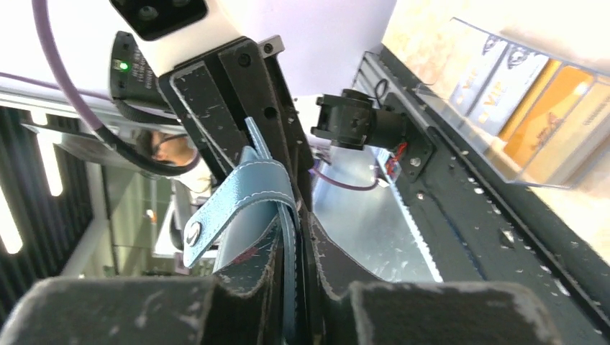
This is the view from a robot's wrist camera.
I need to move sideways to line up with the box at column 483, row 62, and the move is 21 cm to the right.
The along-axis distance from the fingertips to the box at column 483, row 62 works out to 24 cm.
